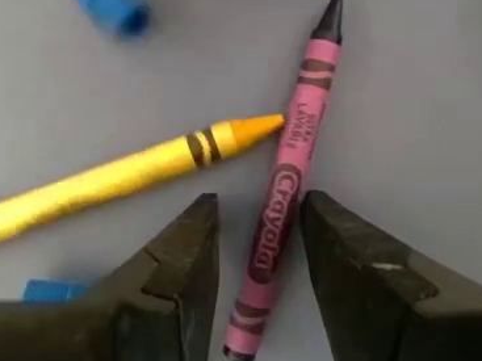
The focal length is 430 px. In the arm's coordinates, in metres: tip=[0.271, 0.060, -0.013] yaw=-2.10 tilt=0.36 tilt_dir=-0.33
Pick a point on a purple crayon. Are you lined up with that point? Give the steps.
Purple crayon: pixel (284, 172)
Going straight down, the gripper lands at: (266, 217)
Error right in the picture ≈ 0.005 m
Error up in the picture ≈ 0.012 m
Picture right, in the arm's axes = (cos(yaw), sin(yaw)) = (cos(-2.10), sin(-2.10)) = (-0.505, -0.863)
Picture up, in the arm's axes = (-sin(yaw), cos(yaw)) = (0.863, -0.505)
Move = error right · picture right + error up · picture up = 0.005 · (-0.505, -0.863) + 0.012 · (0.863, -0.505) = (0.008, -0.010) m
New position = tip + move = (0.271, 0.060) + (0.008, -0.010) = (0.279, 0.050) m
Length of the move = √(0.008² + (-0.010)²) = 0.013 m
Lined up (within 0.02 m)? 0.013 < 0.02, so yes
